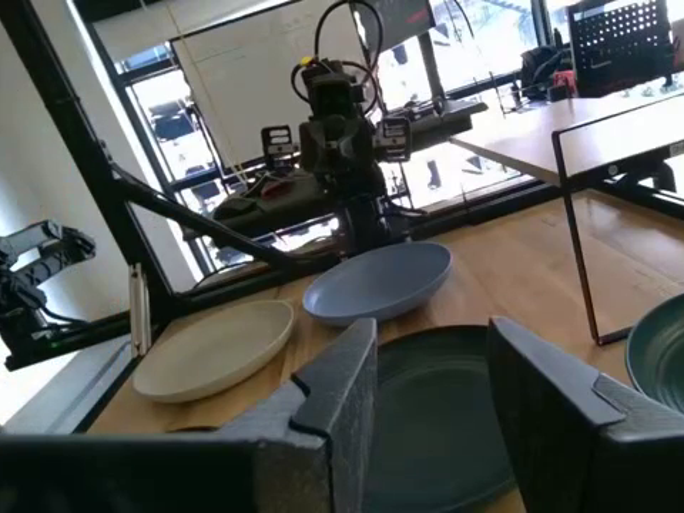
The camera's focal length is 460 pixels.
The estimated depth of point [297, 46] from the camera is 2666 millimetres.
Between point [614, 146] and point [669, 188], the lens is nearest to point [614, 146].
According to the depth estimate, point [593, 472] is 58 millimetres from the camera.
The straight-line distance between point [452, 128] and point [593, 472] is 1081 millimetres.
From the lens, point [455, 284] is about 561 millimetres away.
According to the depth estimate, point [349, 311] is 581 millimetres from the camera.
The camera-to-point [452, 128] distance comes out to 1063 millimetres.
